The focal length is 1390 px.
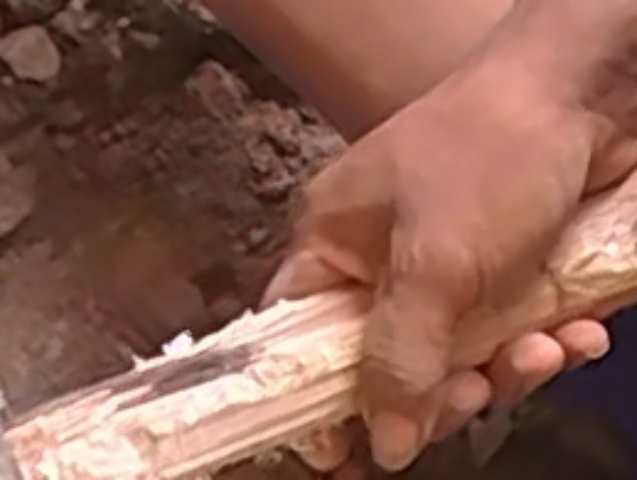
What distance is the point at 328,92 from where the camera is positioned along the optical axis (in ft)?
1.59

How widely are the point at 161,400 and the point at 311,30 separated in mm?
144

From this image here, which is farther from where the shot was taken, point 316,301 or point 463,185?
point 316,301

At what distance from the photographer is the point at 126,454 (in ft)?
1.33

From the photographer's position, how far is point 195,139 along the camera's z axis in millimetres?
658

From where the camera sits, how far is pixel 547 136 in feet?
1.22

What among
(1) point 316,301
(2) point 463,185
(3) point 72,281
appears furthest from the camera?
(3) point 72,281

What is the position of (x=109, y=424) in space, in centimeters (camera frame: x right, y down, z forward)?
(-5.9, 5.2, 40.8)

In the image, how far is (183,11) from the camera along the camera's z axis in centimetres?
64.3

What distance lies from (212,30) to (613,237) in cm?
30.2

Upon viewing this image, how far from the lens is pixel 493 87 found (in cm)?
37.8

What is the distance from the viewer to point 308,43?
18.90 inches

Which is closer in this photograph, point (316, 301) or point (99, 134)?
point (316, 301)

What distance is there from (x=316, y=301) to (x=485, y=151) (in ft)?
0.24

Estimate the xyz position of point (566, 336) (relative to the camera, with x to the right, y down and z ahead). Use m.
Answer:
(0.072, 0.028, 0.399)

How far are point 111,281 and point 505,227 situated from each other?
0.999 feet

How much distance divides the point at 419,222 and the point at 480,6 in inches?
4.96

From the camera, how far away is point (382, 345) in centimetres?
38.1

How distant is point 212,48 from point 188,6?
24 mm

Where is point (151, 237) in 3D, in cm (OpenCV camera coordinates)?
(-7.6, -0.2, 64.7)

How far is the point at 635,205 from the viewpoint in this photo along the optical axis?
1.310 feet

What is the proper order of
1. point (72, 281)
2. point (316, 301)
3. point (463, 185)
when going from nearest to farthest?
point (463, 185) < point (316, 301) < point (72, 281)
